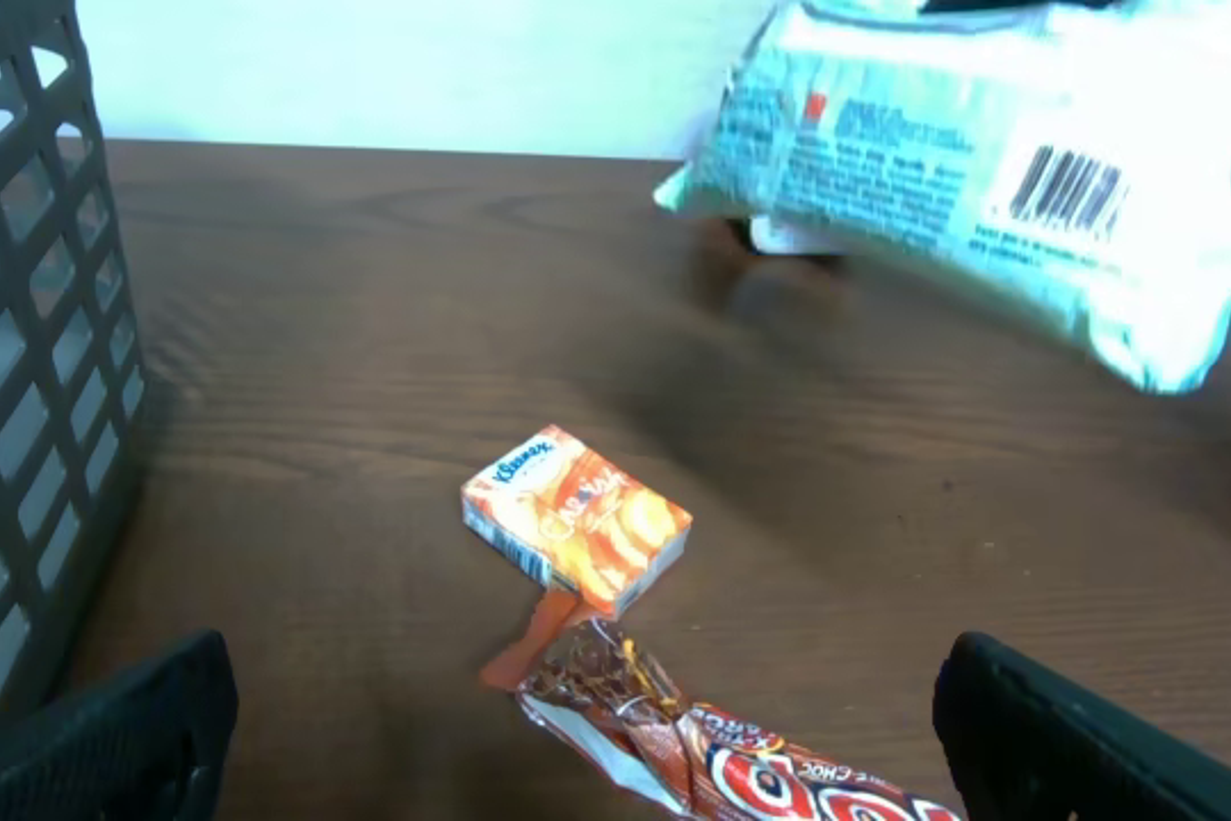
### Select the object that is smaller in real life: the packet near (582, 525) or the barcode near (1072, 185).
barcode

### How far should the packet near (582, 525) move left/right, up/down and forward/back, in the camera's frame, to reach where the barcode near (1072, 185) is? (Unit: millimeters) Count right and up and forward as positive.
(103, 90, -123)

